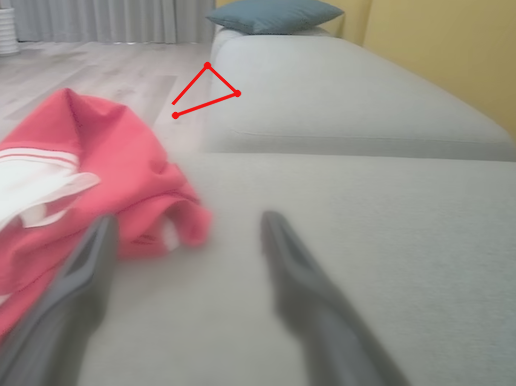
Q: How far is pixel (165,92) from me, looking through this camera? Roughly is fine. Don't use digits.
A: eighty inches
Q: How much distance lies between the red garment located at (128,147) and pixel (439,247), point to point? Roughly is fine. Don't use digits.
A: eleven inches
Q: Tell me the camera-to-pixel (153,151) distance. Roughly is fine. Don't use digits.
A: twelve inches
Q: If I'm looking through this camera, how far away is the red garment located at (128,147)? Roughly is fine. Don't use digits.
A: twelve inches
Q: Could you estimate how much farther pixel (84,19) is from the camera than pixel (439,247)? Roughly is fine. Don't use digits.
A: one hundred nineteen inches
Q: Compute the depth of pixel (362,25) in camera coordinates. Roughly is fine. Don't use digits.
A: sixty-five inches
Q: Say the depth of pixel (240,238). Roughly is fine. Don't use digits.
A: thirteen inches
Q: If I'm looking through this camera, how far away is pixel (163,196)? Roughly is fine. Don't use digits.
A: eleven inches
